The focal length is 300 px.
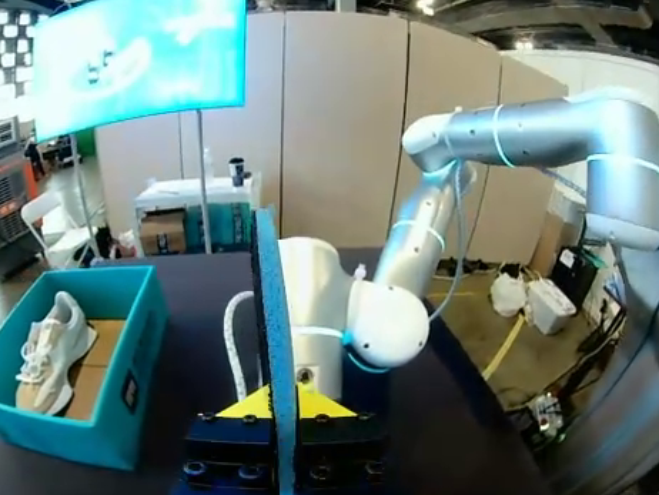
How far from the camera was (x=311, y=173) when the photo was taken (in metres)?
2.055

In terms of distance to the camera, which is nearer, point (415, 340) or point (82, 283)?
point (415, 340)

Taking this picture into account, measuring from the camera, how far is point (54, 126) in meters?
0.829

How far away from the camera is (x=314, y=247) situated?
35.0cm

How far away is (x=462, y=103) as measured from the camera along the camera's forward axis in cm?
182.2

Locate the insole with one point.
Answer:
[270, 350]

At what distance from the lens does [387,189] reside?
6.929 ft

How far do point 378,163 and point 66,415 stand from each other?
207.8 centimetres

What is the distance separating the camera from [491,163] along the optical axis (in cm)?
44.0

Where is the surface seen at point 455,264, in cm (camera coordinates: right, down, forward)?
(111.6, 13.3, 249.4)

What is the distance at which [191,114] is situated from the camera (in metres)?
1.866

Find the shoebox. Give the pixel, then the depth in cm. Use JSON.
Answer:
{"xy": [107, 407], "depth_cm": 25.8}

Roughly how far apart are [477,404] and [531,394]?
1378 millimetres

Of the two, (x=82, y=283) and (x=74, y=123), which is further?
(x=74, y=123)

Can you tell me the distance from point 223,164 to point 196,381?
181.7cm

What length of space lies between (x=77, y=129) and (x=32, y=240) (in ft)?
6.076

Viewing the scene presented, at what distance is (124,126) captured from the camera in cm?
177.4

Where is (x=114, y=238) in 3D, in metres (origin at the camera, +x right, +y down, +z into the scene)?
(-1.830, -0.107, 2.122)

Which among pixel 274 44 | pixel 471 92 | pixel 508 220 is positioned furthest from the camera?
pixel 508 220
